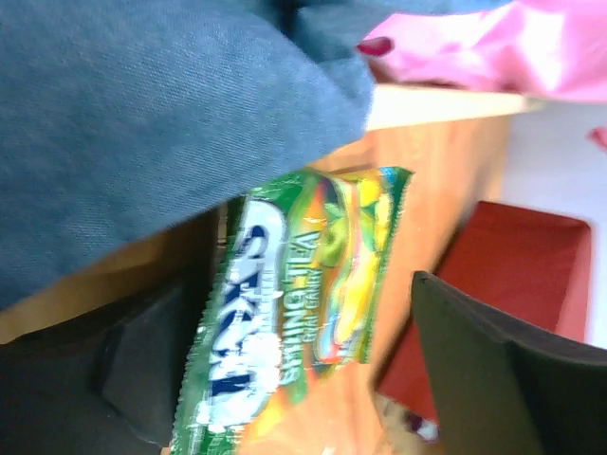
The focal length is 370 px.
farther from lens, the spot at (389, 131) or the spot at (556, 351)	the spot at (389, 131)
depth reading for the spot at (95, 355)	0.077 meters
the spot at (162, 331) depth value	0.112 meters
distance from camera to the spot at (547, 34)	0.284 meters
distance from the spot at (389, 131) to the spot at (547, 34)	0.159 meters
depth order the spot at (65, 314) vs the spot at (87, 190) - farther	the spot at (65, 314)
